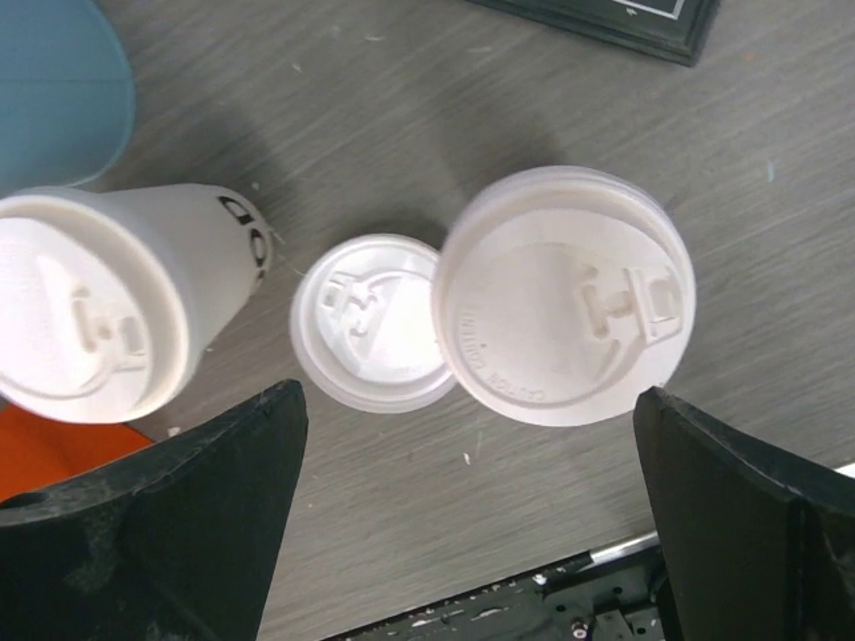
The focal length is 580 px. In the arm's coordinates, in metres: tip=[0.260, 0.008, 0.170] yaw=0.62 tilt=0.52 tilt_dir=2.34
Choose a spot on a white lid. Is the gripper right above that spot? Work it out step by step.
White lid: pixel (364, 337)
Where the gripper would land: (482, 336)
Offset right in the image: about -0.070 m
Offset up in the image: about -0.041 m
Image right, in the arm's axes = (cos(yaw), sin(yaw)) = (cos(0.62), sin(0.62)) = (0.814, 0.581)
Image up, in the arm's axes = (-sin(yaw), cos(yaw)) = (-0.581, 0.814)
Move = offset right * image right + offset up * image up = -0.070 * (0.814, 0.581) + (-0.041) * (-0.581, 0.814) = (-0.033, -0.074) m
Target = tip + move = (0.260, 0.008) + (-0.033, -0.074) = (0.227, -0.066) m
Distance to move = sqrt((-0.033)^2 + (-0.074)^2) = 0.081 m
Lined up (within 0.02 m)? 0.081 >= 0.02, so no
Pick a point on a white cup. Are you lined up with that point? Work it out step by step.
White cup: pixel (96, 283)
Where the gripper would land: (482, 336)
Offset right in the image: about -0.129 m
Offset up in the image: about 0.016 m
Image right, in the arm's axes = (cos(yaw), sin(yaw)) = (cos(0.62), sin(0.62)) = (0.814, 0.581)
Image up, in the arm's axes = (-sin(yaw), cos(yaw)) = (-0.581, 0.814)
Move = offset right * image right + offset up * image up = -0.129 * (0.814, 0.581) + 0.016 * (-0.581, 0.814) = (-0.114, -0.062) m
Target = tip + move = (0.260, 0.008) + (-0.114, -0.062) = (0.146, -0.054) m
Distance to move = sqrt((-0.114)^2 + (-0.062)^2) = 0.130 m
Lined up (within 0.02 m)? 0.130 >= 0.02, so no
